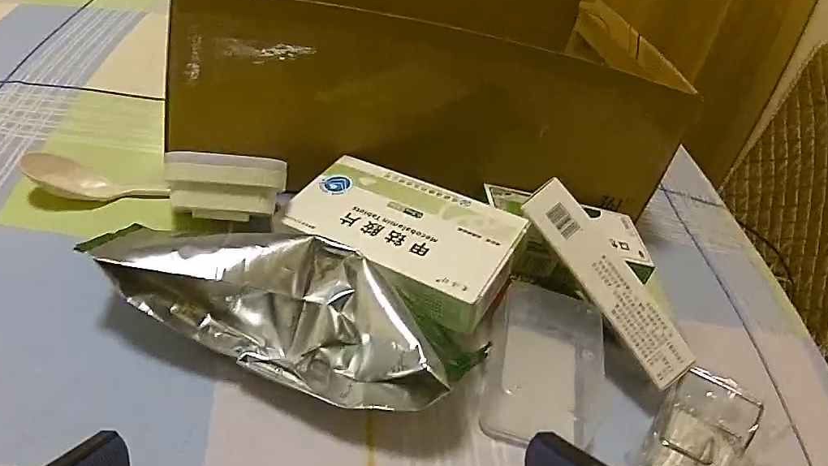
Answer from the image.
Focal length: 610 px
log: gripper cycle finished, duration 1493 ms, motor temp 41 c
Teleop here, how wide is the crumpled silver foil bag @ (292, 318) so I can set the jaws?
Answer:
6.4 centimeters
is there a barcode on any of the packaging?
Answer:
yes, there's a barcode on the narrow white box.
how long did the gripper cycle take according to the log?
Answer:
1493 ms
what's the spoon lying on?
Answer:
the spoon is lying on the checked tablecloth.
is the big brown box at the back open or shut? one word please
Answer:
open
